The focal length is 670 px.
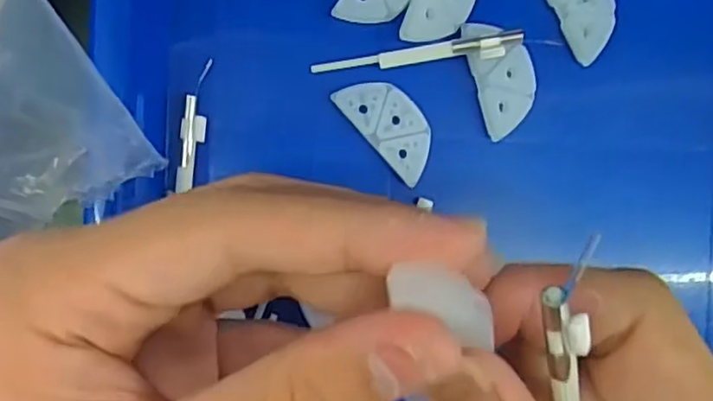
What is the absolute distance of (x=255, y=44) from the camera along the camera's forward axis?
0.728ft

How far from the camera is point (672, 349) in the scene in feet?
0.436

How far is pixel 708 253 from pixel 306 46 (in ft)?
0.543

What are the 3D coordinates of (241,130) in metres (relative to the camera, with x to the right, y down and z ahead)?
(-0.038, -0.023, 0.225)

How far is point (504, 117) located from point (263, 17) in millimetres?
88

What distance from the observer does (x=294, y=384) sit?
119 millimetres

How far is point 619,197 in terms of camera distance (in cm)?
24.7

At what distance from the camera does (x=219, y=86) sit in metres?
0.221

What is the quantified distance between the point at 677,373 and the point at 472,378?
41 mm

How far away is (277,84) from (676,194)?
151 millimetres

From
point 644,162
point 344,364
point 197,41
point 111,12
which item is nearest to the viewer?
point 344,364

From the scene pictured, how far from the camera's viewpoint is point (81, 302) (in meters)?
0.124

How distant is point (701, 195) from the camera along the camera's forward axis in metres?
0.250

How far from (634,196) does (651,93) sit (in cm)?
3.8

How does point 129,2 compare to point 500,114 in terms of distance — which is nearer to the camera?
point 129,2

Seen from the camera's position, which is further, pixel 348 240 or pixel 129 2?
pixel 129 2

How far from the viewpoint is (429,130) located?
0.228 m

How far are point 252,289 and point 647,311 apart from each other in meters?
0.089

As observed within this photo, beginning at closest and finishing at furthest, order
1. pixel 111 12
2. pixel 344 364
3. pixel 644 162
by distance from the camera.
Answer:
pixel 344 364, pixel 111 12, pixel 644 162

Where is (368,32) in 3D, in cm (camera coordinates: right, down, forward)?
(0.4, -5.6, 22.4)

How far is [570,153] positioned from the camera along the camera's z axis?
0.242 meters

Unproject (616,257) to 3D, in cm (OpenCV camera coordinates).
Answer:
(9.5, 2.1, 24.6)

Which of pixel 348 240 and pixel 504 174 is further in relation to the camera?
pixel 504 174
